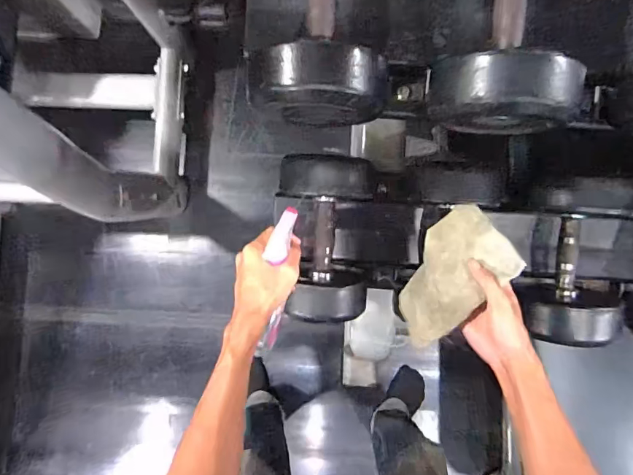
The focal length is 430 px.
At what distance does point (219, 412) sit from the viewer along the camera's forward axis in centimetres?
42.0

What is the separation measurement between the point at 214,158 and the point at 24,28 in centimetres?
62.9

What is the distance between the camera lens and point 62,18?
52.63 inches

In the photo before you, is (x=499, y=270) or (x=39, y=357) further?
(x=39, y=357)

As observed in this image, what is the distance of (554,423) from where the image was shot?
0.438 m

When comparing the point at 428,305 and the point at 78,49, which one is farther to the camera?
the point at 78,49

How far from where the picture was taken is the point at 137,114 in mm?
1497

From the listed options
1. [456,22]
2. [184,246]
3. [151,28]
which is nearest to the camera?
[456,22]

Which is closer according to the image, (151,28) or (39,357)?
(151,28)

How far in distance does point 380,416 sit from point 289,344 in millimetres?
350

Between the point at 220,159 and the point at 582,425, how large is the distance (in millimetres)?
1217

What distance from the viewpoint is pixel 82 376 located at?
1.399 metres

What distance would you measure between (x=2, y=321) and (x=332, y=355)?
1.067 metres

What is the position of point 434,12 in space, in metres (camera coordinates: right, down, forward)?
(0.148, -0.282, 0.532)

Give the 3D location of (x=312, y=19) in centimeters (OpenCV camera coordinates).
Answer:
(-0.4, -24.3, 47.7)

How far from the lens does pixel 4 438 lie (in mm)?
1397

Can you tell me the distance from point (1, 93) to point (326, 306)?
1.952ft

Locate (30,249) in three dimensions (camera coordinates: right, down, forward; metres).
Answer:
(-0.936, 0.041, 1.429)

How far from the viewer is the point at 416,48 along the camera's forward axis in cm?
53.2

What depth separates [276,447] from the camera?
111.3cm

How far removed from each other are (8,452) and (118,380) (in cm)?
40.2

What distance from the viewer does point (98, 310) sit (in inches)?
55.38

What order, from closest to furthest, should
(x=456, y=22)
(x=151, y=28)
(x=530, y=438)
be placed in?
(x=530, y=438) → (x=456, y=22) → (x=151, y=28)
